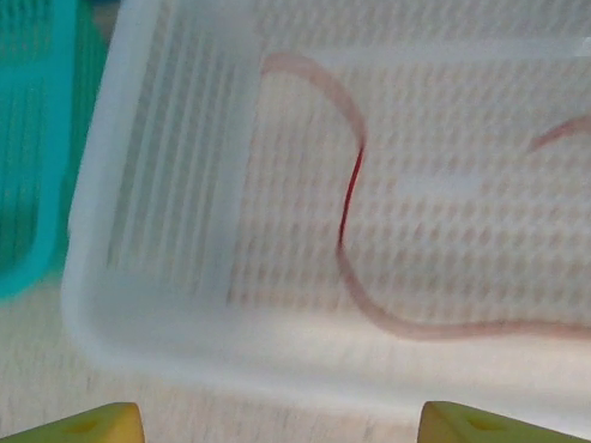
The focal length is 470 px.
Prompt: Estimate how far from the lens the spot at (x=291, y=287) is. Use centimeters. Roughly is fine. Number only.
Response: 30

Prompt: between the spot at (x=300, y=48) and the spot at (x=70, y=202) which is further from camera
Response: spot at (x=300, y=48)

Prompt: So how far away from us is the spot at (x=281, y=290) in this picture? Use centimeters. Roughly is fine. Number only.
Response: 30

